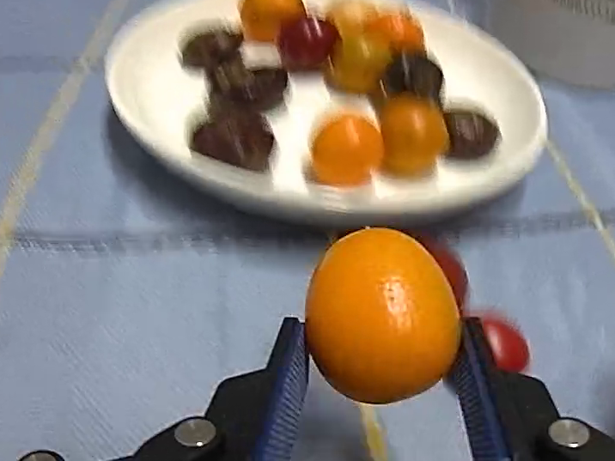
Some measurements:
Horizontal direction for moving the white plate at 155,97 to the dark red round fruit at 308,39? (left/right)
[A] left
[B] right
[B]
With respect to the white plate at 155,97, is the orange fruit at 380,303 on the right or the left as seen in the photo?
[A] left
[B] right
[B]
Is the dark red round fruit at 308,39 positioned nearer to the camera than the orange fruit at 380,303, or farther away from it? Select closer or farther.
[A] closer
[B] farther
[B]
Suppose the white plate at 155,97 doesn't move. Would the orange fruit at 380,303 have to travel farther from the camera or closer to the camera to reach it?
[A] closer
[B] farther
[B]
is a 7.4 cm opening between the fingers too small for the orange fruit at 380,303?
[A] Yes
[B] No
[B]
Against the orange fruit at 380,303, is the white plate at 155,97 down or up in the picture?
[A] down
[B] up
[B]
